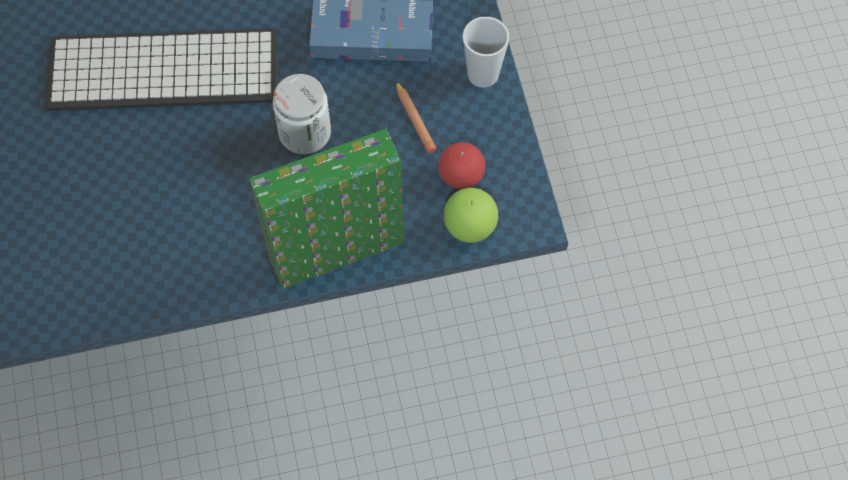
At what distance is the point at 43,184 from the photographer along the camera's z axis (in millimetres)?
2099

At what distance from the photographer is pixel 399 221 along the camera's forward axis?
78.07 inches

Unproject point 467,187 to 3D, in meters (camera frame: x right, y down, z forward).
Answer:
(0.065, -0.079, 2.068)

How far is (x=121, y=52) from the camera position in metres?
2.175

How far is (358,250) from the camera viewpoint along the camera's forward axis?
2.015 meters

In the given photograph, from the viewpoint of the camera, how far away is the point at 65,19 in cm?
222.0

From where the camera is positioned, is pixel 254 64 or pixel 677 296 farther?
pixel 677 296

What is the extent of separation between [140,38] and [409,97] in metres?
0.439

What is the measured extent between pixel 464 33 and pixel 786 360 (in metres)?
0.989

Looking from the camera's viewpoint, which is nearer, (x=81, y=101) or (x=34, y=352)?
(x=34, y=352)

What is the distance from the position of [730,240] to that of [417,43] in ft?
2.921

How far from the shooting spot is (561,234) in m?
2.066

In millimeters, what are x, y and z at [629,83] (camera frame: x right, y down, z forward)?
(428, -326, 2870)

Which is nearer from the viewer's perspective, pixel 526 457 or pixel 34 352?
pixel 34 352

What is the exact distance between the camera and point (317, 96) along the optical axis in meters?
2.030

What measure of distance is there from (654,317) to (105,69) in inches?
45.02

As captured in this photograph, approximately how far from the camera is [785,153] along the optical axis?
110.37 inches
